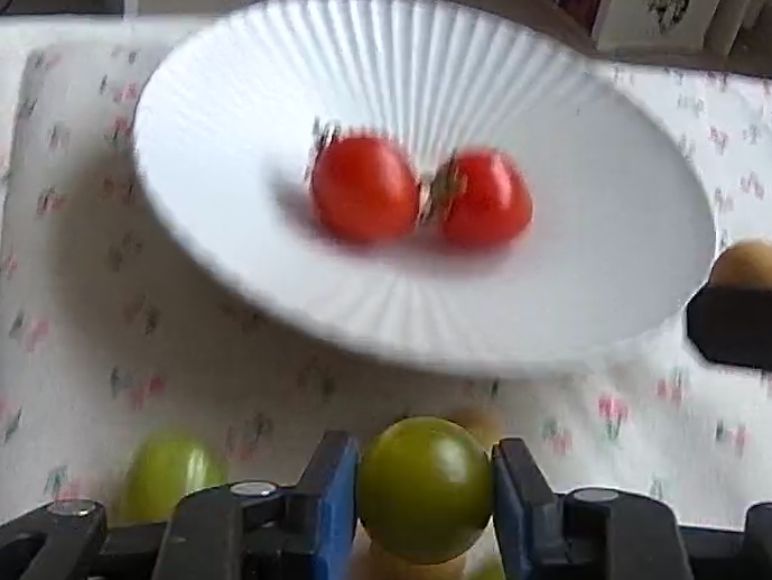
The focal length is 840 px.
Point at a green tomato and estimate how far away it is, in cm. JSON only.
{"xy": [426, 475], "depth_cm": 13.8}
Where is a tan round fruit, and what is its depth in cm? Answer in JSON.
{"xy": [756, 261], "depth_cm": 18.0}
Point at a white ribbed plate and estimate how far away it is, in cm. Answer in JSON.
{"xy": [619, 247], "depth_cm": 30.0}
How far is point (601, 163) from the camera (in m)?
0.335
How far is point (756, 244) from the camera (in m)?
0.184
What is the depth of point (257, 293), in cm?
21.9
